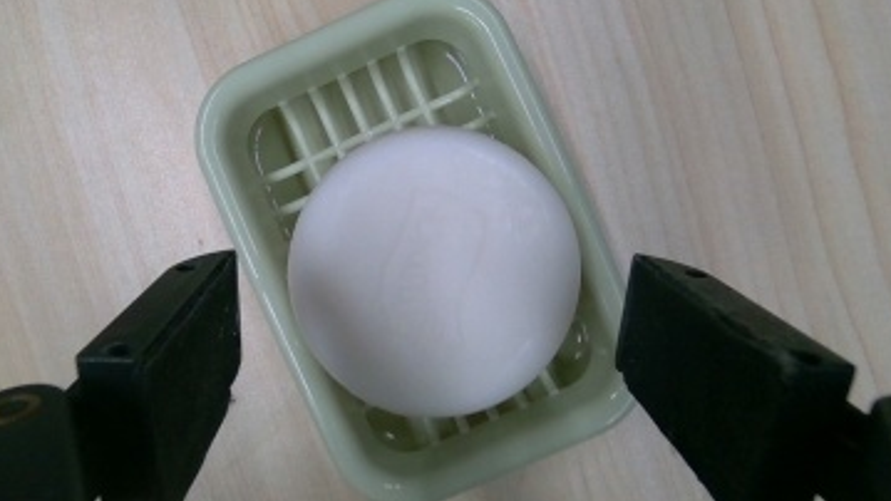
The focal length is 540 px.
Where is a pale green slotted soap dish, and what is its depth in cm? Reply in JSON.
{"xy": [410, 63], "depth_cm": 15.3}
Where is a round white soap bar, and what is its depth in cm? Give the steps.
Location: (438, 266)
Opposite edges: (289, 271), (579, 271)
Size in the image = 579 - 289 = 290 px
Actual size ≈ 6.3 cm
Depth = focal length · actual size / size in the image = 540 · 6.3 / 290 = 11.7 cm
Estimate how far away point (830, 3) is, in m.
0.161
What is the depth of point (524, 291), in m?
0.113
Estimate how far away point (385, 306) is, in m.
0.115
